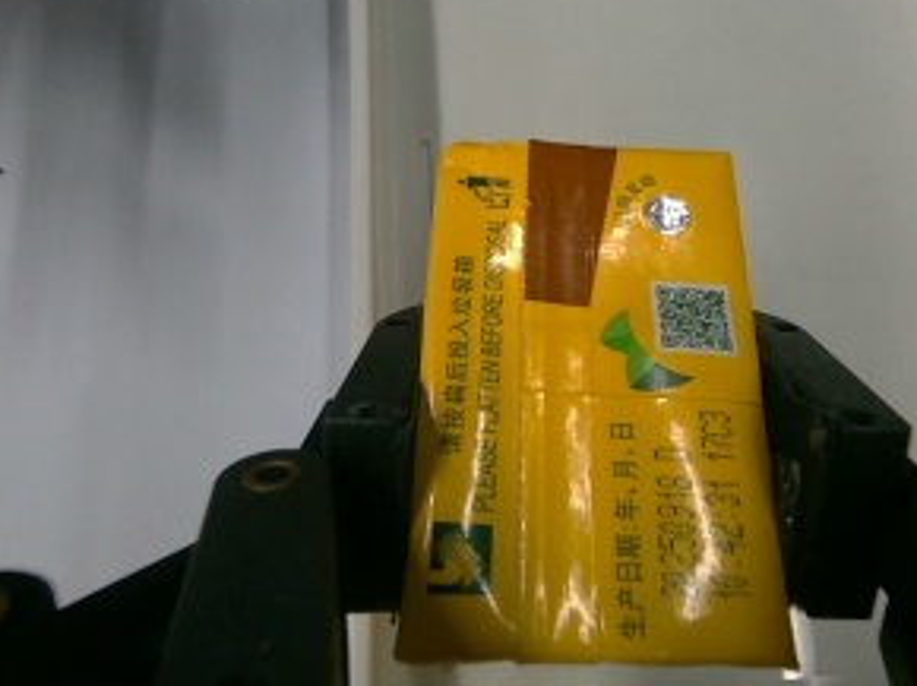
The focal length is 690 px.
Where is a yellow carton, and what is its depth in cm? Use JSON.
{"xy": [596, 551], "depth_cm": 6.7}
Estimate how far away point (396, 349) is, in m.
0.082
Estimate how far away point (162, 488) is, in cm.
18.9
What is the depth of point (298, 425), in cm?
19.3
